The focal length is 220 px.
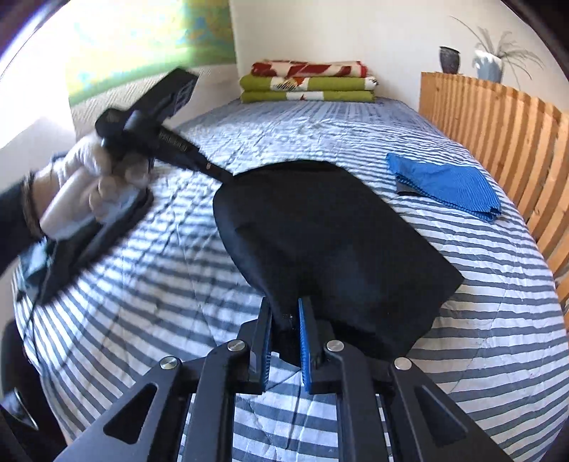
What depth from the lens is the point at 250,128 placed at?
0.648 meters

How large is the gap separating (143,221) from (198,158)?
227 mm

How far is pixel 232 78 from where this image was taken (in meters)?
1.391

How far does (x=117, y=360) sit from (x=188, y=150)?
21.9 cm

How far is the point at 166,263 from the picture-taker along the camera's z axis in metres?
0.245

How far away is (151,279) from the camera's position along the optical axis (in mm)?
229

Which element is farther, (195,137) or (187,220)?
(195,137)

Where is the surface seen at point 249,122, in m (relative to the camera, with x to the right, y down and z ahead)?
(-0.136, -0.463, 0.728)

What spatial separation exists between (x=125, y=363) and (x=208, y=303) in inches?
4.54

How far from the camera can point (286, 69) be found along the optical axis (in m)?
1.018

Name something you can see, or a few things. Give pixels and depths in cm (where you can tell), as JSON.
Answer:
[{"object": "black pants", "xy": [331, 245]}, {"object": "wooden slatted rail", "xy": [498, 135]}, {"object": "folded blue garment", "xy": [445, 185], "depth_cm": 29.3}]

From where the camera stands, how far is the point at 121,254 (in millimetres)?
267

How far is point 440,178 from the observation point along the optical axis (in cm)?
30.4

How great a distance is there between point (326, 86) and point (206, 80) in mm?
803

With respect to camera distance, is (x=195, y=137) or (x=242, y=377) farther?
(x=195, y=137)

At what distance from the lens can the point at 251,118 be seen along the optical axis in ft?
2.592

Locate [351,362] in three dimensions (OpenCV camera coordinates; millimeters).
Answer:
(23, 40, 65)

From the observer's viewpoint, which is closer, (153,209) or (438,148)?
(153,209)
